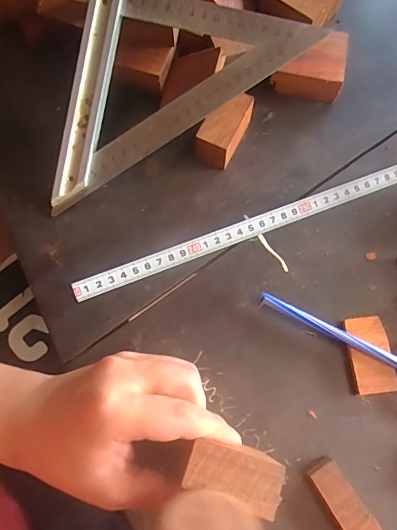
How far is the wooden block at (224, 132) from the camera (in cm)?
35.4
